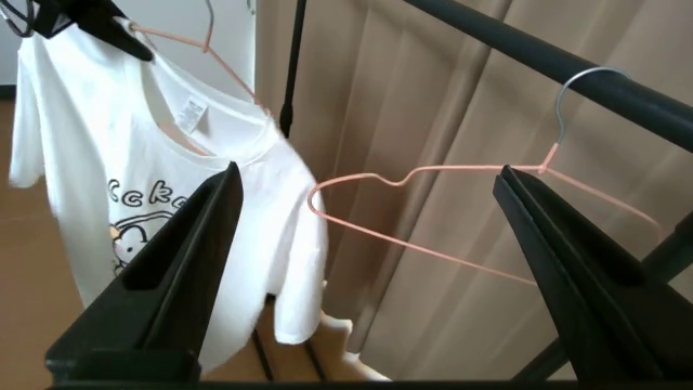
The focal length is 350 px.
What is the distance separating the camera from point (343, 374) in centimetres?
120.8

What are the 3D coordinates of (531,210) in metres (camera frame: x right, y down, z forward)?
(0.078, 0.006, 0.144)

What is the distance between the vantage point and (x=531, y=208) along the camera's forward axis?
5.69 inches

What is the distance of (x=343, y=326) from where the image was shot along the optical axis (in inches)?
52.89

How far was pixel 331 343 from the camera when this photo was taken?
4.212ft

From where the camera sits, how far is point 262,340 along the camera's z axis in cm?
125.3

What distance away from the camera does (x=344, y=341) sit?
1.300 metres

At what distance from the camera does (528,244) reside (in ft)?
0.468

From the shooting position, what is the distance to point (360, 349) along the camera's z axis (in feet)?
4.093

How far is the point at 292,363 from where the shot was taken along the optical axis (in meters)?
1.205
